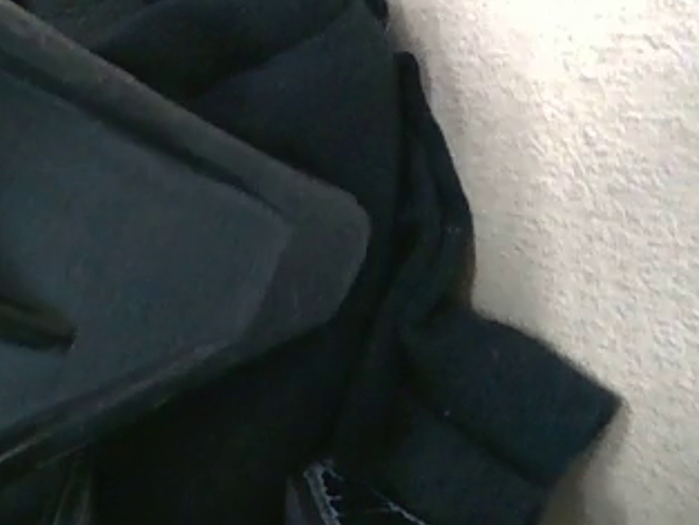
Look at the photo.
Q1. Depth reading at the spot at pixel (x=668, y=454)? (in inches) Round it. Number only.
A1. 4

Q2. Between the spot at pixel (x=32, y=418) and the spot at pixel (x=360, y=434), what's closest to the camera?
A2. spot at pixel (x=32, y=418)

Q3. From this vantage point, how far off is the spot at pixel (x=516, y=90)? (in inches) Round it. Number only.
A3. 4

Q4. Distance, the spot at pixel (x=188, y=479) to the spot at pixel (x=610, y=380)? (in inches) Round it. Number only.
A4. 2

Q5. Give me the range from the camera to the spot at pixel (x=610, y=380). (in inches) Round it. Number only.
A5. 4

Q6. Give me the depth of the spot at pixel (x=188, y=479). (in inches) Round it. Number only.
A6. 4

